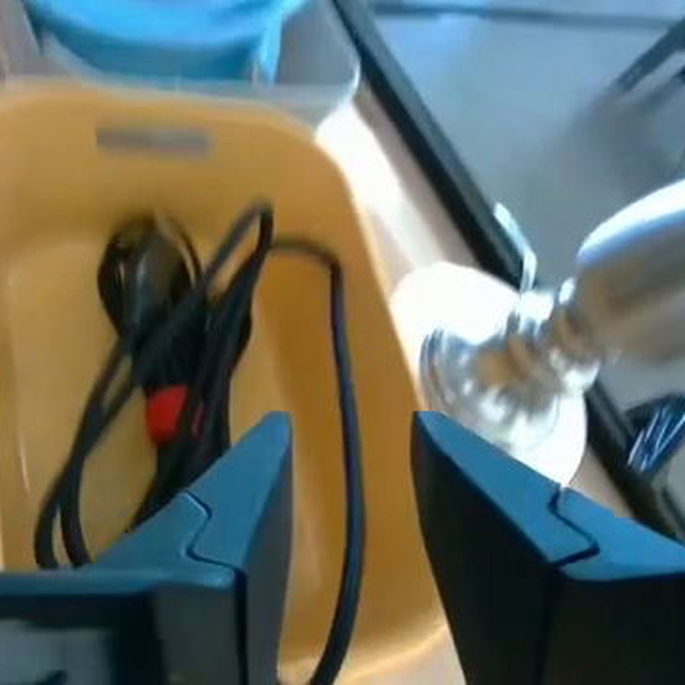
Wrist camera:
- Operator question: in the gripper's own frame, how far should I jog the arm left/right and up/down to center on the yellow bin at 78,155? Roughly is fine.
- Left: 10cm / up: 4cm.
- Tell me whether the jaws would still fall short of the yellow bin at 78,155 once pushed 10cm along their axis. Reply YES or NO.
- YES.
